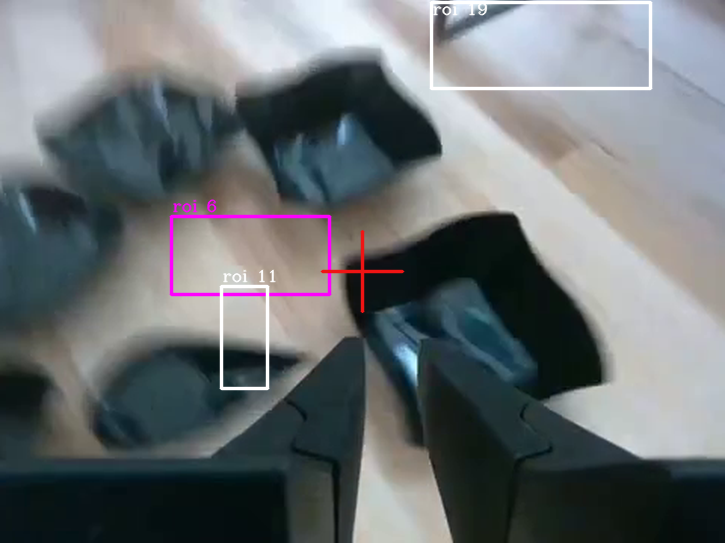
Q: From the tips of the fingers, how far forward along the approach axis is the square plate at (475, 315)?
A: about 3.7 inches
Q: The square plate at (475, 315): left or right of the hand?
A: right
